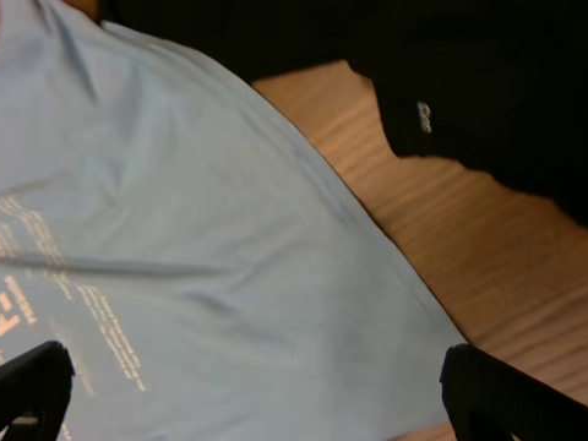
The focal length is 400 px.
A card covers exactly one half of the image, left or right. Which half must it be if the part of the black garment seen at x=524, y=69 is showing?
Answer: Left.
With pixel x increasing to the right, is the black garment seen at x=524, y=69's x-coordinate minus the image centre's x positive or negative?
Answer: Positive.
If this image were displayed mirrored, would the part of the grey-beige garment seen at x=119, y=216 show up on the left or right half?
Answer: Right.
